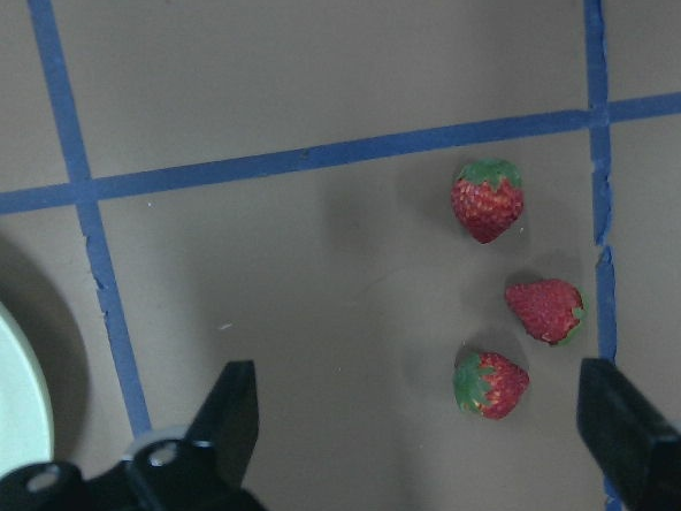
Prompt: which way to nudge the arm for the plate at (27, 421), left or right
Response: Left

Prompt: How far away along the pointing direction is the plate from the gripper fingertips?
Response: 6cm

